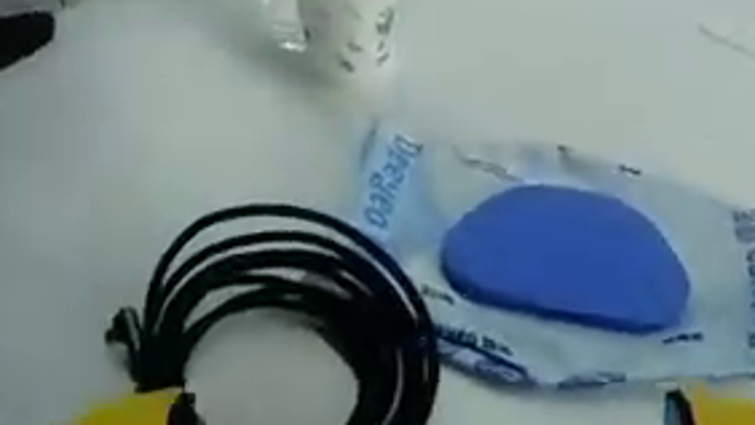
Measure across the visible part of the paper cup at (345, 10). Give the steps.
Real size: about 6.0 cm
Opposite edges: (298, 10), (394, 10)
Apparent size = 394 - 298 = 96 px
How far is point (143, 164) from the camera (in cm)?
30.0
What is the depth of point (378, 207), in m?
0.263
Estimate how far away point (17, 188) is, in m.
0.277
